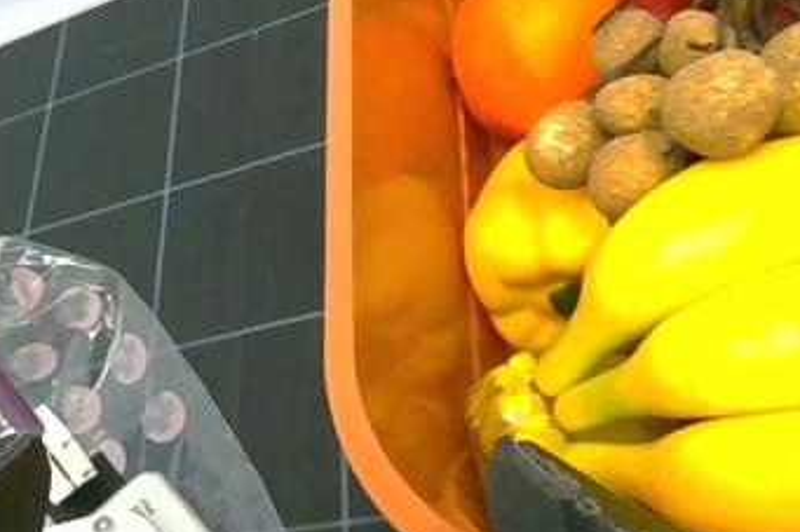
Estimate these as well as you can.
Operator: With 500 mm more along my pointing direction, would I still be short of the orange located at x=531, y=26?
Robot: no
